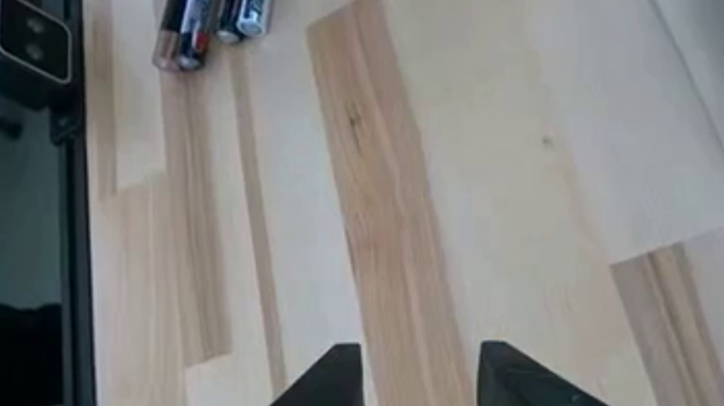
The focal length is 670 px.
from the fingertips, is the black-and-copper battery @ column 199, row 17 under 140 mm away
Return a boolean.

False

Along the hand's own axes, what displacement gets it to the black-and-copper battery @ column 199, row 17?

85 mm left / 52 mm up / 254 mm forward

